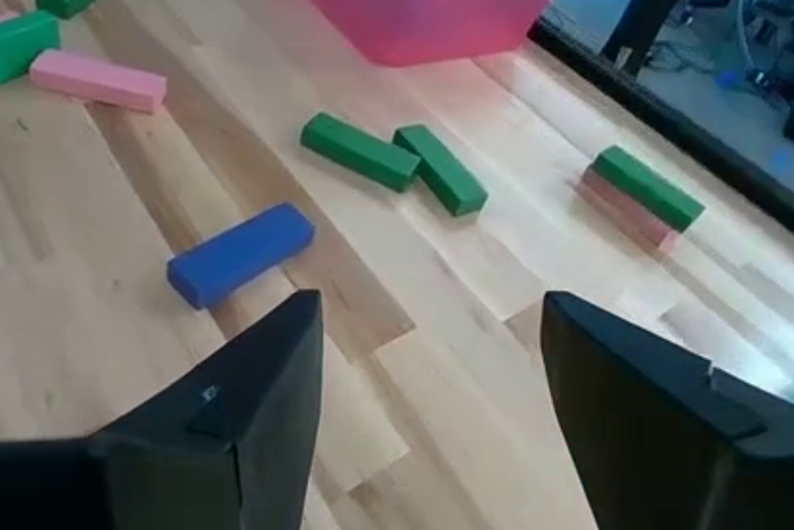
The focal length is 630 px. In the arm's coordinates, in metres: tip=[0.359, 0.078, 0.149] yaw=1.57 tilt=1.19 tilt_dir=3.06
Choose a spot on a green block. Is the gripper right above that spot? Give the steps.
Green block: pixel (366, 154)
Going straight down, the gripper lands: below the image
Offset right in the image: about 0.003 m
Offset up in the image: about 0.239 m
Image right, in the arm's axes = (cos(yaw), sin(yaw)) = (cos(1.57), sin(1.57)) = (0.001, 1.000)
Image up, in the arm's axes = (-sin(yaw), cos(yaw)) = (-1.000, 0.001)
Move = offset right * image right + offset up * image up = 0.003 * (0.001, 1.000) + 0.239 * (-1.000, 0.001) = (-0.239, 0.003) m
Goal = tip + move = (0.359, 0.078) + (-0.239, 0.003) = (0.120, 0.081) m
Distance to move = sqrt((-0.239)^2 + 0.003^2) = 0.239 m
Lined up (within 0.02 m)? 0.239 >= 0.02, so no
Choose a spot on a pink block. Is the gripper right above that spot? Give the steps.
Pink block: pixel (67, 73)
Going straight down, the gripper lands: below the image
Offset right in the image: about -0.181 m
Offset up in the image: about 0.262 m
Image right, in the arm's axes = (cos(yaw), sin(yaw)) = (cos(1.57), sin(1.57)) = (0.001, 1.000)
Image up, in the arm's axes = (-sin(yaw), cos(yaw)) = (-1.000, 0.001)
Move = offset right * image right + offset up * image up = -0.181 * (0.001, 1.000) + 0.262 * (-1.000, 0.001) = (-0.262, -0.181) m
Goal = tip + move = (0.359, 0.078) + (-0.262, -0.181) = (0.097, -0.103) m
Distance to move = sqrt((-0.262)^2 + (-0.181)^2) = 0.318 m
Lined up (within 0.02 m)? 0.318 >= 0.02, so no
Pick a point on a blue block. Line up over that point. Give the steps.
Blue block: pixel (251, 247)
Going straight down, the gripper lands: below the image
Offset right in the image: about -0.051 m
Offset up in the image: about 0.146 m
Image right, in the arm's axes = (cos(yaw), sin(yaw)) = (cos(1.57), sin(1.57)) = (0.001, 1.000)
Image up, in the arm's axes = (-sin(yaw), cos(yaw)) = (-1.000, 0.001)
Move = offset right * image right + offset up * image up = -0.051 * (0.001, 1.000) + 0.146 * (-1.000, 0.001) = (-0.146, -0.051) m
Goal = tip + move = (0.359, 0.078) + (-0.146, -0.051) = (0.213, 0.027) m
Distance to move = sqrt((-0.146)^2 + (-0.051)^2) = 0.155 m
Lined up to begin with (within 0.02 m)? 0.155 >= 0.02, so no
